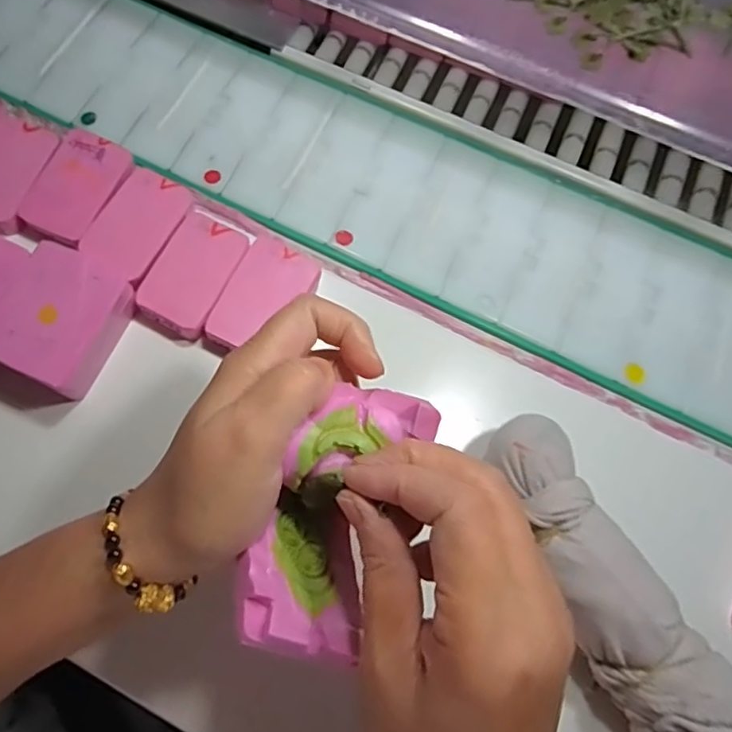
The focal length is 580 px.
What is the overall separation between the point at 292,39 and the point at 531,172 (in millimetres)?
196

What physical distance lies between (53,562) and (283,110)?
30.7cm

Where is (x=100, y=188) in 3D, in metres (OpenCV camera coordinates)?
(-0.165, -0.110, 0.327)

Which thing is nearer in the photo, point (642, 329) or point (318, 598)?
point (318, 598)

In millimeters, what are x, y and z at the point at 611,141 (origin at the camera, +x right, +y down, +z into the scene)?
(167, -162, 435)

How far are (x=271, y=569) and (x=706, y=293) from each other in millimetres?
328

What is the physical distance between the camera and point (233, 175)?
0.361m

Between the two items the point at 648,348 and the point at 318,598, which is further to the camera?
the point at 648,348

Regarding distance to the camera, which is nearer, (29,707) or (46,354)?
(46,354)

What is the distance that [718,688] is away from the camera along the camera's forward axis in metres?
0.295

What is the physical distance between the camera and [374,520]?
8.43 inches

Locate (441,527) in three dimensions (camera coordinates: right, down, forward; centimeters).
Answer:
(2.0, 4.9, 19.3)

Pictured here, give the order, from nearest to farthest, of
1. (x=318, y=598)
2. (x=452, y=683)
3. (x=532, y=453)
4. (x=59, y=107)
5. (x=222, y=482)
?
(x=452, y=683)
(x=222, y=482)
(x=318, y=598)
(x=532, y=453)
(x=59, y=107)

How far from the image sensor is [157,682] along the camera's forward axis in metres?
0.291

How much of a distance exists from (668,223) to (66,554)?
16.06 inches

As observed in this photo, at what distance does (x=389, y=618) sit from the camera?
8.07 inches

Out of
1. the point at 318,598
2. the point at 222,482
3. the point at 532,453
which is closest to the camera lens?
the point at 222,482

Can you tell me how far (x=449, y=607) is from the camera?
18.7 cm

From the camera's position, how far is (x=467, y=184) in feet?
1.289

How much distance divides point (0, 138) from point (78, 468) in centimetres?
21.5

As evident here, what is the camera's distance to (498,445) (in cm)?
32.6

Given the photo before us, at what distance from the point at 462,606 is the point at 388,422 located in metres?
0.076

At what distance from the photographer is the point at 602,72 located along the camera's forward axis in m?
0.424
